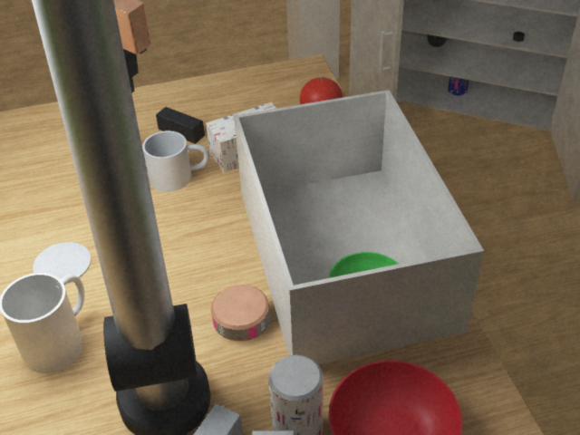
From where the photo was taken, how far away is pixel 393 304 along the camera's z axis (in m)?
1.04

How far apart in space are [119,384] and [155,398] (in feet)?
0.23

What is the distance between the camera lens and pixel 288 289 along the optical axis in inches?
38.47

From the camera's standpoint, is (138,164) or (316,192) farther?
(316,192)

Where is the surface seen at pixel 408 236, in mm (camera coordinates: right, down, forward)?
(193, 32, 1265)

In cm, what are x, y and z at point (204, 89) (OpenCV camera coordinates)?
(-17.6, -26.3, 159.5)

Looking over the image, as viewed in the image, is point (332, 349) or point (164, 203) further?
point (164, 203)

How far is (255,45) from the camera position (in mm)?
2942

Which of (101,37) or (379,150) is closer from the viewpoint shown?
(101,37)

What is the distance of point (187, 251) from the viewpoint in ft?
4.14

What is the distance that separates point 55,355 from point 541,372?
121.2 centimetres

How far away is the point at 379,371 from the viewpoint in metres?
1.04

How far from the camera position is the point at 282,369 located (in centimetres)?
94.2

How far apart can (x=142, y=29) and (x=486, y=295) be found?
4.326 feet

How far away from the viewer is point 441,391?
101.0cm

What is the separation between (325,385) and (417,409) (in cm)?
12.8

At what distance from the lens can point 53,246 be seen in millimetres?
1272

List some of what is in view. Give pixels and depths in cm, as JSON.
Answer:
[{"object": "can", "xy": [296, 395], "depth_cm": 91.4}, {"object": "coaster", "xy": [63, 260], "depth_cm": 124.9}]
